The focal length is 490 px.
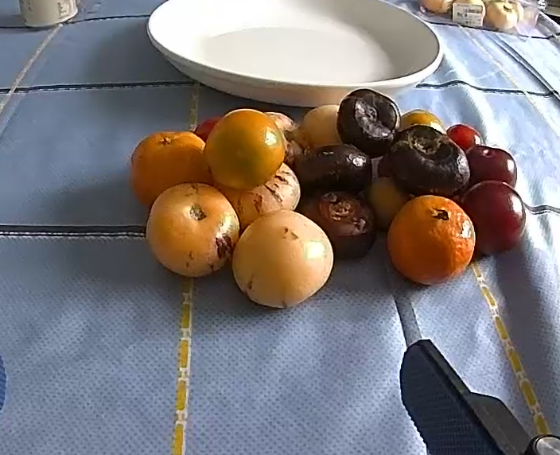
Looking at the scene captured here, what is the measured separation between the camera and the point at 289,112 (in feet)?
1.165

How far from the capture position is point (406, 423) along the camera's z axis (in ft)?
0.630

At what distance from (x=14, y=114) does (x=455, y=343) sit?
343mm

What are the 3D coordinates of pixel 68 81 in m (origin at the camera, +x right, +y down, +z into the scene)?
(-0.176, -0.124, 0.372)

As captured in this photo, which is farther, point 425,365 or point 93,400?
point 93,400

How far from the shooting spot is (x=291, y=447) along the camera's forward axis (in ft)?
0.596

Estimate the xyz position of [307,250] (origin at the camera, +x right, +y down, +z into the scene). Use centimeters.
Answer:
(1.2, 1.0, 21.6)

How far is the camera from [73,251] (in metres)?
0.243

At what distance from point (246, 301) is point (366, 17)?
1.188ft

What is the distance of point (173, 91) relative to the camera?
36.8 centimetres

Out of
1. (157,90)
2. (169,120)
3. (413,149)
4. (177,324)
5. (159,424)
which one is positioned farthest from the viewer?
(157,90)

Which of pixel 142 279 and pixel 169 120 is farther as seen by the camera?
pixel 169 120

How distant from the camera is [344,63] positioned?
0.414 metres

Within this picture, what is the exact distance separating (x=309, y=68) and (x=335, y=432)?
0.307 metres

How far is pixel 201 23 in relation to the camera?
0.443 m

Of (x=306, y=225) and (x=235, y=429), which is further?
(x=306, y=225)

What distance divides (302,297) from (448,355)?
7.6 centimetres

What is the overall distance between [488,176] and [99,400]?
243 millimetres

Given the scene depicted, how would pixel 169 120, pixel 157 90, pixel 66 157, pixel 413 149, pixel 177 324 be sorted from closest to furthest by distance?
pixel 177 324, pixel 413 149, pixel 66 157, pixel 169 120, pixel 157 90

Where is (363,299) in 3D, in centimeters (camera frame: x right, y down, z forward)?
(4.2, 3.6, 23.9)

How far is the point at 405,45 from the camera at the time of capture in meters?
0.428

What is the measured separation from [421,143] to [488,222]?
0.185ft

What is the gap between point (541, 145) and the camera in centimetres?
36.2
